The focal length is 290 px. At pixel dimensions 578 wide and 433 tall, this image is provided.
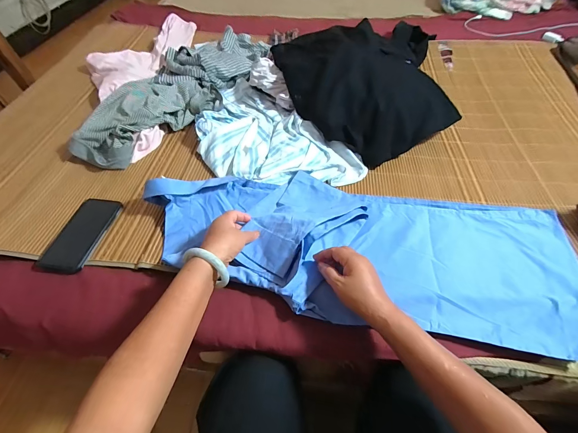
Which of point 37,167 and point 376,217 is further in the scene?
point 37,167

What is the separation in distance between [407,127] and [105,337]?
0.73 metres

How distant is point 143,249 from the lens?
0.52 meters

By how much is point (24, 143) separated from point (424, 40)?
119.8 cm

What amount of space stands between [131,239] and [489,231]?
26.89 inches

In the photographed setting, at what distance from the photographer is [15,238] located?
527 mm

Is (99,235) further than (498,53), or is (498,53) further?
(498,53)

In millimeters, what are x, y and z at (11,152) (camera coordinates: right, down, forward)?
(-646, -149, 672)

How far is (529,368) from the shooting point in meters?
0.43

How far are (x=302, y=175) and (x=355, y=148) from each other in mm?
152

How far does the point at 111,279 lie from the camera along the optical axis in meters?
0.49

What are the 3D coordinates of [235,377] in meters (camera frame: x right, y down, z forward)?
(-0.084, 0.254, 0.456)

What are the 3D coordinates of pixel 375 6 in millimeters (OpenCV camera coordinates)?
(425, -1036, 1421)

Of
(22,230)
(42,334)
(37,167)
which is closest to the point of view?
(42,334)

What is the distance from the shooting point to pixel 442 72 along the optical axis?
3.129ft

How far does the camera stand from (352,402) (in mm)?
515

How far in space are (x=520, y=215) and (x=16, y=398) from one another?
129.3 cm

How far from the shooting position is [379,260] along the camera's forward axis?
20.33 inches

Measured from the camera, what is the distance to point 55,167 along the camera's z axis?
25.64 inches

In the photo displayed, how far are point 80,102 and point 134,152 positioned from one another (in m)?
0.30

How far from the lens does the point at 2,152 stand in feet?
2.21

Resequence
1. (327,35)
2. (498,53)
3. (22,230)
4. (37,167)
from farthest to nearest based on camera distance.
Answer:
1. (498,53)
2. (327,35)
3. (37,167)
4. (22,230)

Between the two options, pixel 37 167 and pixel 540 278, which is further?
pixel 37 167
